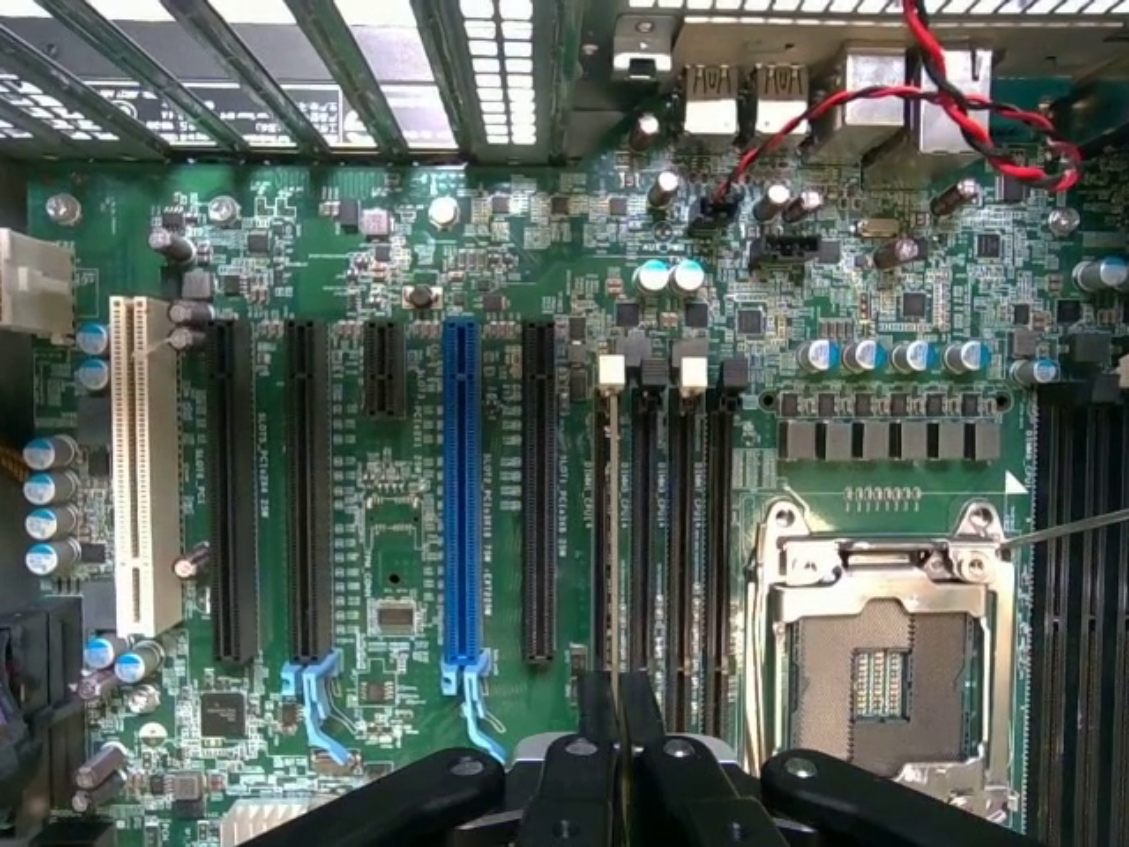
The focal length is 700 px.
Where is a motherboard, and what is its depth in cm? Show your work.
Location: (410, 449)
Edges: (33, 505), (1035, 483)
Size in the image = √((1035 - 33)² + (505 - 483)²) = 1002 px
Real size ≈ 27.5 cm
Distance = focal length × real size / size in the image = 700 × 27.5 / 1002 = 19.2 cm
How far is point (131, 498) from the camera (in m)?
0.173
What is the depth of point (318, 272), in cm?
18.7
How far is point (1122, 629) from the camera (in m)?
0.195
